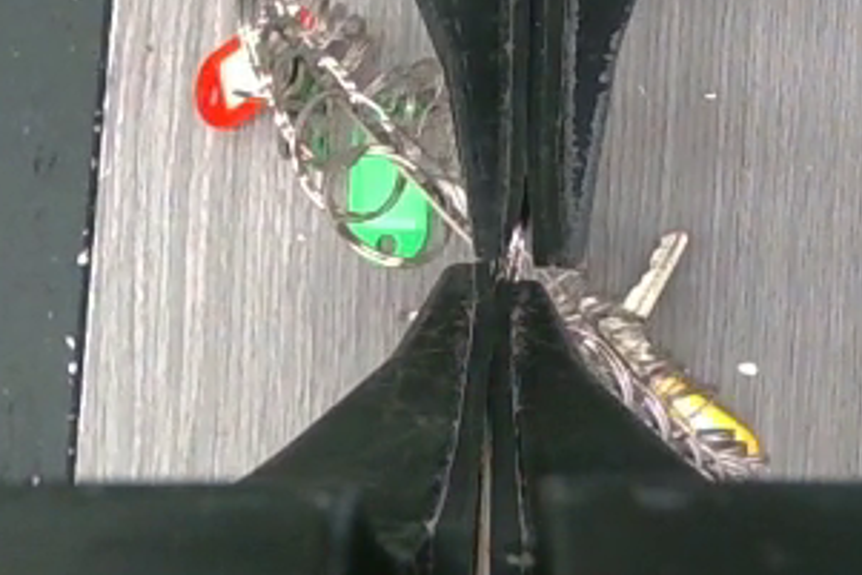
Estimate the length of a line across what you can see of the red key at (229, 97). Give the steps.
Physical span: about 2.1 cm
Edge pixels: (211, 54), (241, 125)
Span in the image = sqrt((241 - 211)^2 + (125 - 54)^2) = 77 px
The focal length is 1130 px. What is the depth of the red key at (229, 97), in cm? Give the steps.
Distance = focal length * physical span / span in the image = 1130 * 2.1 / 77 = 30.8 cm
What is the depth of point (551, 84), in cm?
13.9
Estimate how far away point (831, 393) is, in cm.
32.7
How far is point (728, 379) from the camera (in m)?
0.33
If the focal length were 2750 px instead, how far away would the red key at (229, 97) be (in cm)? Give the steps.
Distance = focal length * physical span / span in the image = 2750 * 2.1 / 77 = 75.0 cm
